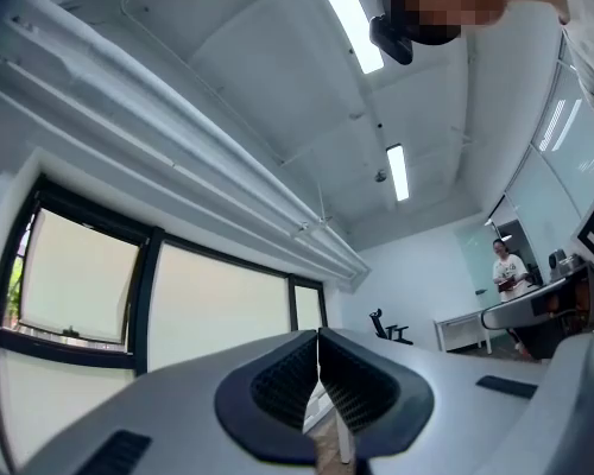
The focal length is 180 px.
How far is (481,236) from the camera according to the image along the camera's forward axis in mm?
2425

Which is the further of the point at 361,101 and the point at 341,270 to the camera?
the point at 341,270

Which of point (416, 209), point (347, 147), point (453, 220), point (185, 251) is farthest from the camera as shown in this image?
point (416, 209)

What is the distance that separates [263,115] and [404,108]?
1.846 meters

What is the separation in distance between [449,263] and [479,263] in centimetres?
57.5

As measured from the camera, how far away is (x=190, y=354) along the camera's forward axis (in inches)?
43.40

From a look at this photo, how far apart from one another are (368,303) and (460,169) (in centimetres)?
347.7

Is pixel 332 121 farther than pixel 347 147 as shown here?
No

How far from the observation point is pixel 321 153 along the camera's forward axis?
2462mm

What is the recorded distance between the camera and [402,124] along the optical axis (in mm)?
2081

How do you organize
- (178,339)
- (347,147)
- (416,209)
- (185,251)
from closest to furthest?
(178,339) → (185,251) → (347,147) → (416,209)

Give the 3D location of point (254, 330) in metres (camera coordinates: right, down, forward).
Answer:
(-0.441, 0.943, 1.689)

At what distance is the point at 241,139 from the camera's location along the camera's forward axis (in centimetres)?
177.5

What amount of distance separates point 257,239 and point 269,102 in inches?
60.89

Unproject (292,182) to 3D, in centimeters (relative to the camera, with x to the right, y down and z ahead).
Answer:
(-6.5, -78.5, 249.9)

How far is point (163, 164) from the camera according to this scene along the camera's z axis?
97.8 centimetres

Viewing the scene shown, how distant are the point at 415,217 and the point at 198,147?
12.994 feet

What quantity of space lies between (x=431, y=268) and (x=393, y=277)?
0.766m

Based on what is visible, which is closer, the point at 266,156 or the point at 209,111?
the point at 209,111

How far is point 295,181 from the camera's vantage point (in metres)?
2.573

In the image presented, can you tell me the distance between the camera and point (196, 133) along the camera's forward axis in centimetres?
79.7

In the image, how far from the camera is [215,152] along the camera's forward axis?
3.044 ft

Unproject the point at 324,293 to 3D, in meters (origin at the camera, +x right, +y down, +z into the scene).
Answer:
(0.473, 0.975, 2.976)
